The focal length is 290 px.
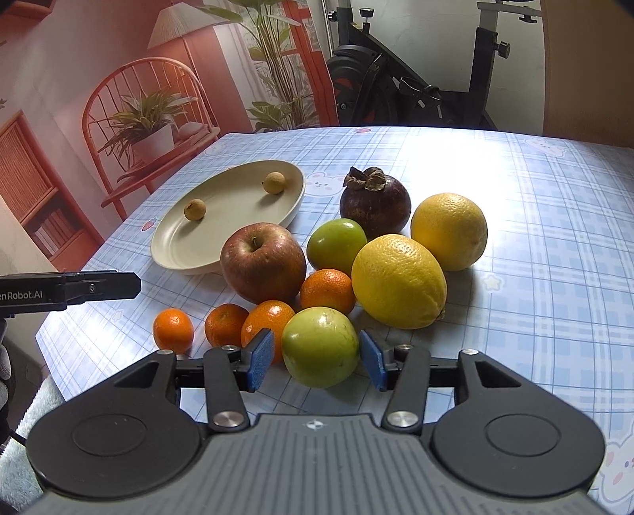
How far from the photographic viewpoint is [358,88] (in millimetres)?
1061

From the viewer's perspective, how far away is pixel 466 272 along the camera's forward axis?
0.206 m

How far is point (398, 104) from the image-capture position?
101.3 cm

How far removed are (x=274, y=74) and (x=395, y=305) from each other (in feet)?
3.379

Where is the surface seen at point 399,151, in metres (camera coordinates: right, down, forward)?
(0.113, -0.147, 0.363)

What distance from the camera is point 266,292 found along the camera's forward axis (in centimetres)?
20.2

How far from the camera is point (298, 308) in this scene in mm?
219

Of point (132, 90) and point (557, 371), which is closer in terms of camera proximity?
point (557, 371)

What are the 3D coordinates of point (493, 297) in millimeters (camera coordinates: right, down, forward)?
(129, 25, 185)

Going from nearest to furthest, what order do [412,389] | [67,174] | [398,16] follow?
1. [412,389]
2. [67,174]
3. [398,16]

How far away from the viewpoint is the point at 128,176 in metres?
0.773

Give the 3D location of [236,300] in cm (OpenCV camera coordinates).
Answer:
(-6.8, 3.3, 25.3)

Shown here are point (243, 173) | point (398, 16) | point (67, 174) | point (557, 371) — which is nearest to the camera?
point (557, 371)

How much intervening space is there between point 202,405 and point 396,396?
0.172 m

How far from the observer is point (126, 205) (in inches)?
31.85

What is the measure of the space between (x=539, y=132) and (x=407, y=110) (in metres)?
0.548

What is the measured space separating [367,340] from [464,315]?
4.16 inches

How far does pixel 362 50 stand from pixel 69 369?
1.244m

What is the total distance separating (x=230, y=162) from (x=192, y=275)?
27.3 centimetres

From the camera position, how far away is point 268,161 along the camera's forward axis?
37.0cm

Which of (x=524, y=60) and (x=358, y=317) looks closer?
(x=358, y=317)

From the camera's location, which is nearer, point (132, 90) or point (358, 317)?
point (358, 317)

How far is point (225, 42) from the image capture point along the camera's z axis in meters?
0.742
